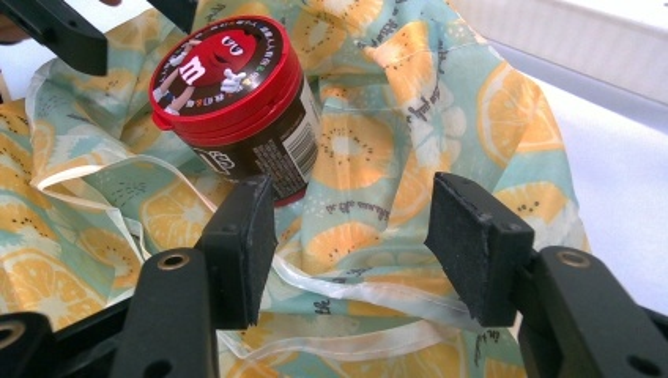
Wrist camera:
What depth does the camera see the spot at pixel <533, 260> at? Roughly 72 millimeters from the viewpoint.
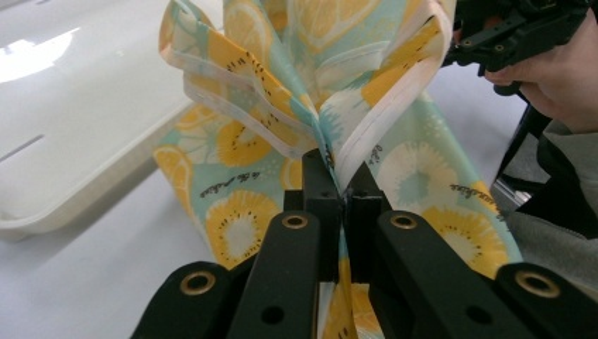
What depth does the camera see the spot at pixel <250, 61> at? Roughly 127 millimeters from the viewpoint.
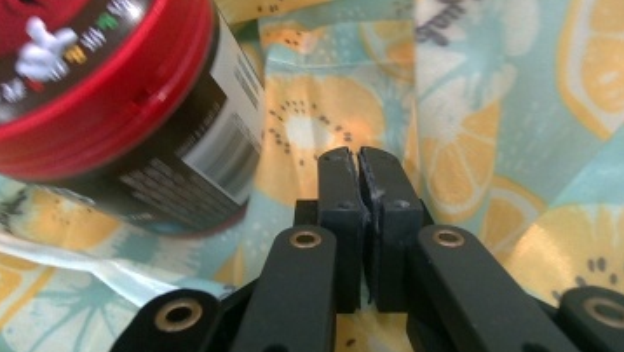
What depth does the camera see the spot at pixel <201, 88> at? Roughly 83 millimeters from the viewpoint.
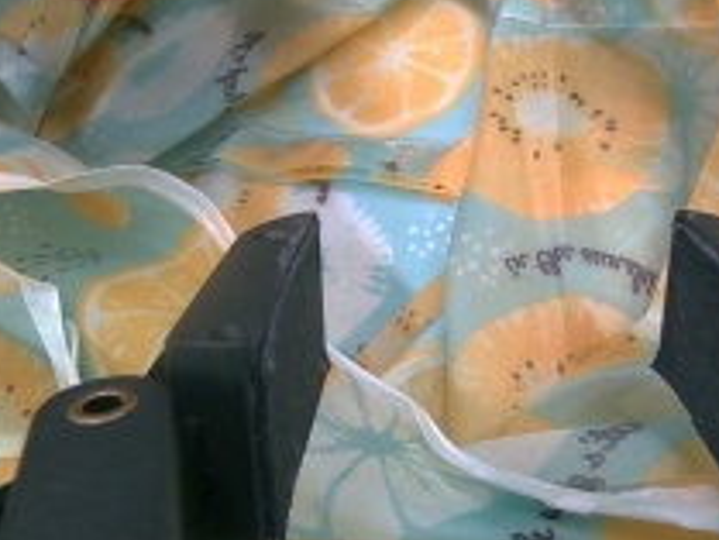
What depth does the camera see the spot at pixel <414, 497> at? Roughly 129 millimeters from the viewpoint.
